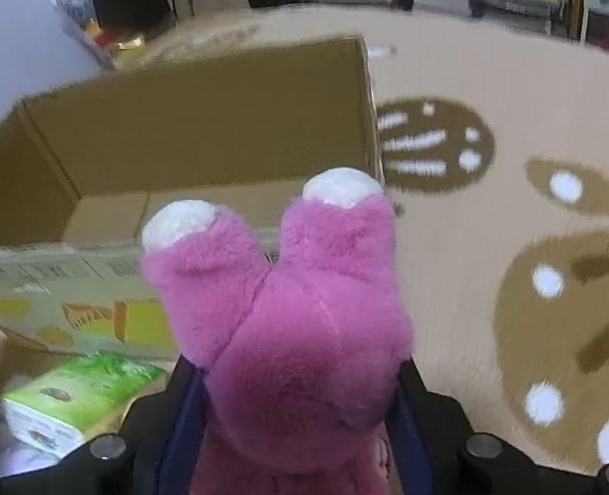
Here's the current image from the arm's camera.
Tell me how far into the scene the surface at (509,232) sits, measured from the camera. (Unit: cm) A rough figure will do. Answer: About 28 cm
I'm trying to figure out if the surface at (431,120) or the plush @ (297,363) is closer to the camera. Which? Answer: The plush @ (297,363)
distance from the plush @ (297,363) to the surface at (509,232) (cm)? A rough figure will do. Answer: About 23 cm
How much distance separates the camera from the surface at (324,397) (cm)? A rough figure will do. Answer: About 10 cm
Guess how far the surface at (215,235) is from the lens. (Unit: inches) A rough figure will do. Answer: About 4 in
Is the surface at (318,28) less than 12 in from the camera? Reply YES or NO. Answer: NO
